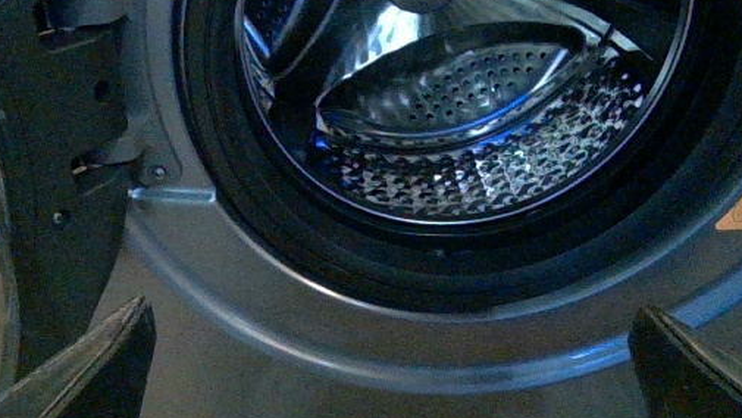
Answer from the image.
The washing machine seen at <306, 351>: lateral and vertical shift needed to align the TCP?
31 millimetres to the left and 262 millimetres down
Would the washing machine seen at <306, 351> remain out ahead of the end effector after it moves 660 millimetres forward? Return a boolean.
false
